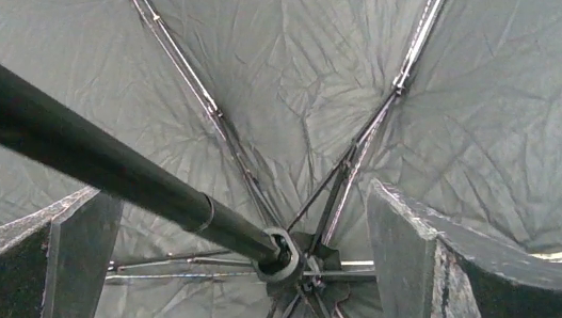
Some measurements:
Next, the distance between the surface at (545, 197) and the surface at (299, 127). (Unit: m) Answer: Estimated: 0.127 metres.
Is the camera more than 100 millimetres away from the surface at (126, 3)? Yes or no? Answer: yes
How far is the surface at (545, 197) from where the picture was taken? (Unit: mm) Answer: About 218 millimetres from the camera.
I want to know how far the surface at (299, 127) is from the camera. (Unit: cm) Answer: 26.6 centimetres.
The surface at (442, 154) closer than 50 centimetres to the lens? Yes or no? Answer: yes
